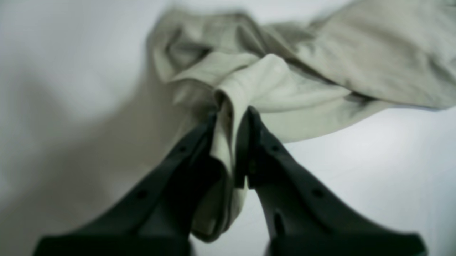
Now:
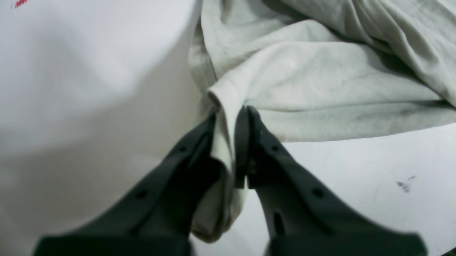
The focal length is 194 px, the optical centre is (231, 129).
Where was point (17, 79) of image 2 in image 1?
out of view
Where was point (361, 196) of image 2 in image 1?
out of view
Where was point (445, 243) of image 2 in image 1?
out of view
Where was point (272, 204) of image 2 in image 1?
on the gripper
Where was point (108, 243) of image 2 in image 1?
on the gripper
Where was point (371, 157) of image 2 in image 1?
out of view
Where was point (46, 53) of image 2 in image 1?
out of view
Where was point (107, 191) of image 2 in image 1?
out of view
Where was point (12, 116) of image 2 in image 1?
out of view
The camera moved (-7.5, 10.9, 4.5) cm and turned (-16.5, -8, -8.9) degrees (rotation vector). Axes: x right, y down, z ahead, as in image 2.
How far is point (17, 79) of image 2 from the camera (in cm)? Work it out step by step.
Same point in image 1: out of view, so can't triangulate
Depth ~ 22.9 cm
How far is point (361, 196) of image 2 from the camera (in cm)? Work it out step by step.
Same point in image 1: out of view, so can't triangulate
Depth ~ 20.2 cm
